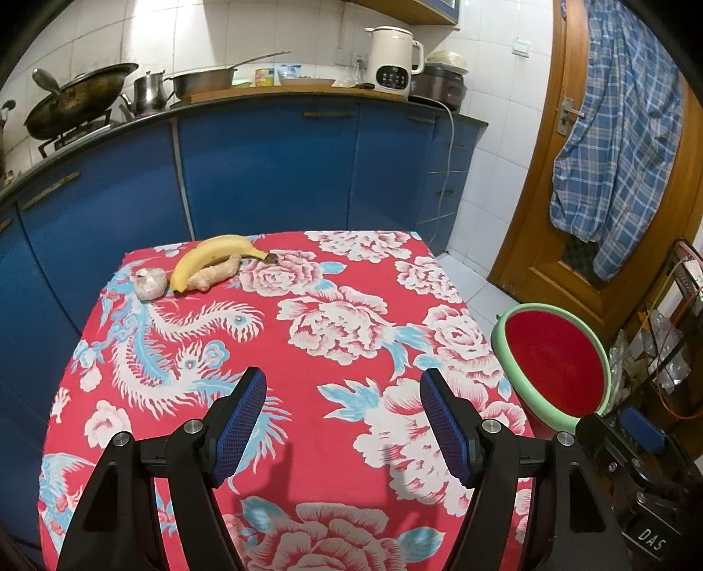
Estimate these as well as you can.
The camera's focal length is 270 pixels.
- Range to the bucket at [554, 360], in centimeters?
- 42 cm
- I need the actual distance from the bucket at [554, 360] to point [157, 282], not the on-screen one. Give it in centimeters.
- 70 cm
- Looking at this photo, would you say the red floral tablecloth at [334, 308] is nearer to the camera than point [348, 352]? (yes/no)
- no
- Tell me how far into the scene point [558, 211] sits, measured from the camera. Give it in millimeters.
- 841 mm
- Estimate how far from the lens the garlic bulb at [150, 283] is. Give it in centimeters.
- 30 cm
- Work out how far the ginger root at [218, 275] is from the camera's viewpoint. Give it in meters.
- 0.34 m
